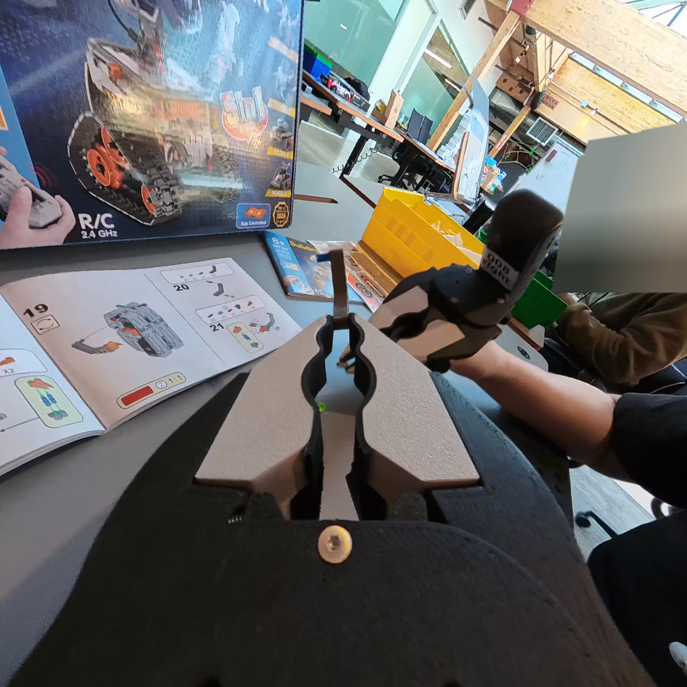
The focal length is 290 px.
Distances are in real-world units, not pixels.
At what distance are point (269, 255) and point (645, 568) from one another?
490mm

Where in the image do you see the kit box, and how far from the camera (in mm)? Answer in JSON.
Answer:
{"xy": [149, 111], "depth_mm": 219}

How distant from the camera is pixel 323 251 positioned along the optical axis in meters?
0.456

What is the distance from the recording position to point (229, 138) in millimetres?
279

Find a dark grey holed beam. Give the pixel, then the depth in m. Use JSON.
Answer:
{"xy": [339, 286], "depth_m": 0.161}

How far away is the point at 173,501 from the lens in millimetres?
61

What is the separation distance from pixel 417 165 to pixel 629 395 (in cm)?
491.6

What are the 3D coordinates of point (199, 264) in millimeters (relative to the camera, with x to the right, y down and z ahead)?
(-148, -81, 296)

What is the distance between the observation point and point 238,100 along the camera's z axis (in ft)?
0.896

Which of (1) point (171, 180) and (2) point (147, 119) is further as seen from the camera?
(1) point (171, 180)

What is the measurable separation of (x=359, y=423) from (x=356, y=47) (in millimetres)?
6471

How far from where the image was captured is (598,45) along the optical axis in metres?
4.082

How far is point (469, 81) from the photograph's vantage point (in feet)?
16.277

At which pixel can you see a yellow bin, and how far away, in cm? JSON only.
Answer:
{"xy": [416, 238], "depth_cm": 51.0}

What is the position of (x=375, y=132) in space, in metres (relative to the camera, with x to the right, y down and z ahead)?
(0.293, -1.946, 2.663)

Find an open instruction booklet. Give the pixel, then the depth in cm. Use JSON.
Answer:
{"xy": [149, 334], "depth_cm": 21.2}

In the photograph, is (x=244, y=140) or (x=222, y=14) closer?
(x=222, y=14)

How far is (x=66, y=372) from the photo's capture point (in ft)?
0.572

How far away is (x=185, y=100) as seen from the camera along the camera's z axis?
0.777 feet

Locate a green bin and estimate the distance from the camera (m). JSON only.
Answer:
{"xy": [535, 301], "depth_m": 0.733}

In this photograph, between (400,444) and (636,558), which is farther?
(636,558)

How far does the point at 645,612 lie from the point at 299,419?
347 mm
